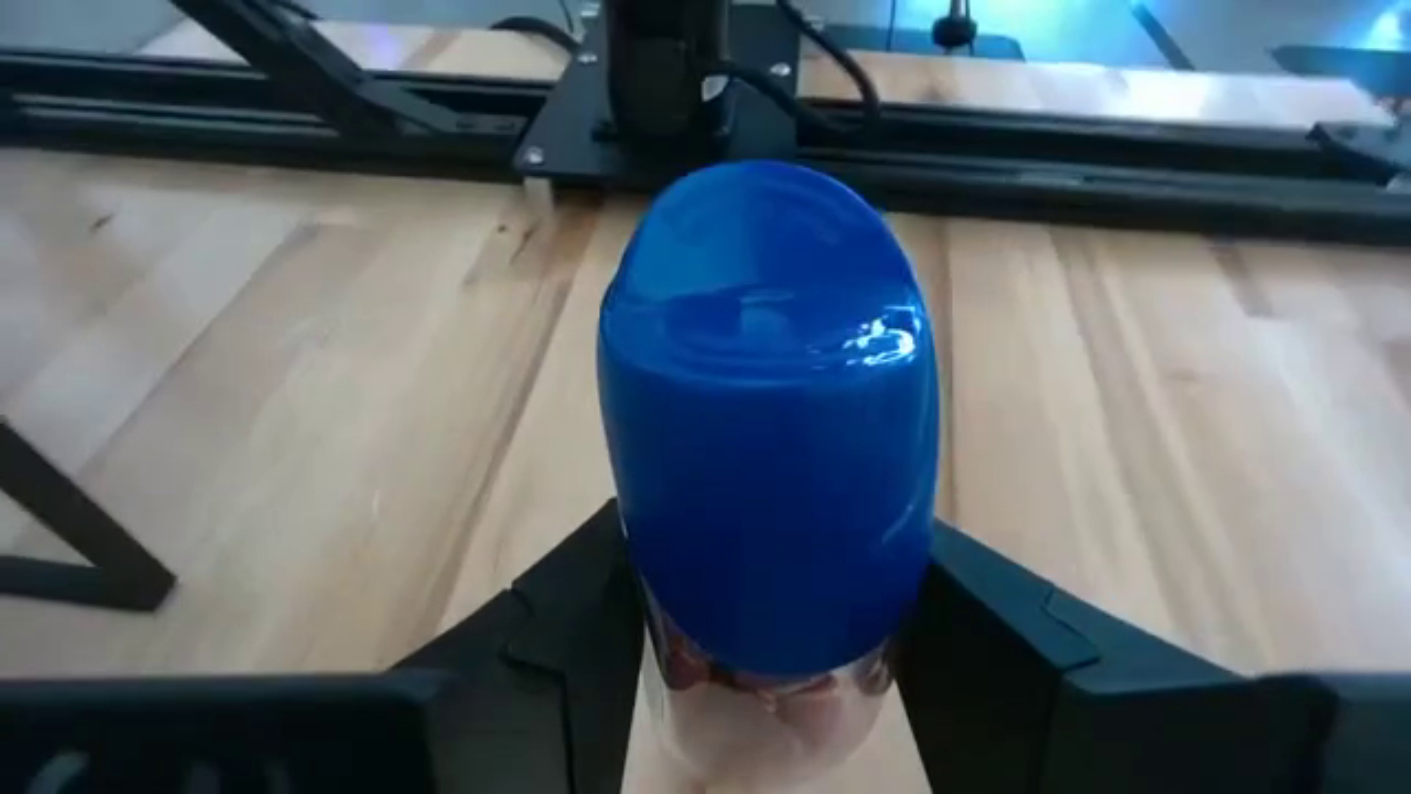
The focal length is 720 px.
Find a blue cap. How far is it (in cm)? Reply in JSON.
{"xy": [772, 395], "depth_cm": 6.6}
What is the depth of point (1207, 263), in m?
0.31
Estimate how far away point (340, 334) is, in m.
0.28
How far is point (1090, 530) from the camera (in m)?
0.22
